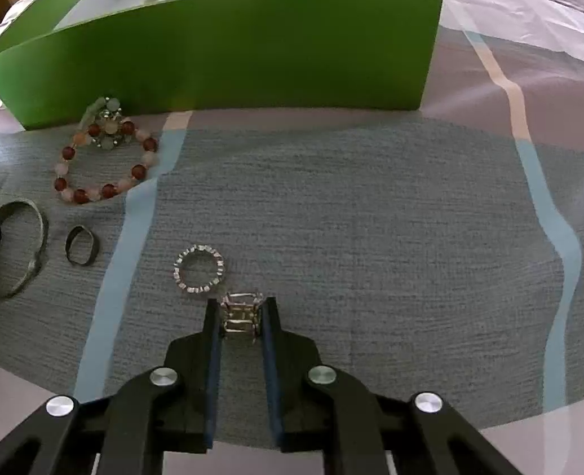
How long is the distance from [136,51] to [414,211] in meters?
0.157

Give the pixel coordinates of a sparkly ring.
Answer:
(199, 271)

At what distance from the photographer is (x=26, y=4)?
359mm

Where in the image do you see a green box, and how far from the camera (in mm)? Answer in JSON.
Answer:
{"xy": [225, 45], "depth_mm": 147}

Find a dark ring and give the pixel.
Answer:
(80, 246)

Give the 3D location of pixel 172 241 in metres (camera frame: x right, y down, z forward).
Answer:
(-0.054, 0.002, 0.152)

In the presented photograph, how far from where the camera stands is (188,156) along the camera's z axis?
173mm

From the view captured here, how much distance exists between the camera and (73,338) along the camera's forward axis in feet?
0.431

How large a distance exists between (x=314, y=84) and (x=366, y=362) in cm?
13.4

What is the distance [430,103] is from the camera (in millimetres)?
181

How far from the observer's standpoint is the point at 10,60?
137 millimetres

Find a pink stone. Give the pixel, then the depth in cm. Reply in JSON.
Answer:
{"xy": [242, 308], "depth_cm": 12.0}

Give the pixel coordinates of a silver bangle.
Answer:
[38, 243]

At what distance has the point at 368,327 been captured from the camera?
0.430ft

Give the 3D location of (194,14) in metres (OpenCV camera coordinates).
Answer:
(-0.041, -0.101, 0.129)

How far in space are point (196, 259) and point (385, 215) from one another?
0.281ft

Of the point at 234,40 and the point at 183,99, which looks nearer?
the point at 234,40

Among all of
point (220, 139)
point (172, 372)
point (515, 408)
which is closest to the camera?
point (172, 372)

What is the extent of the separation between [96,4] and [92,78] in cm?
18.2

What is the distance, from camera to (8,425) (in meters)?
0.109

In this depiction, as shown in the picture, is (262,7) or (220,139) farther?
(220,139)

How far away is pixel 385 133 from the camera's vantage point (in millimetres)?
171
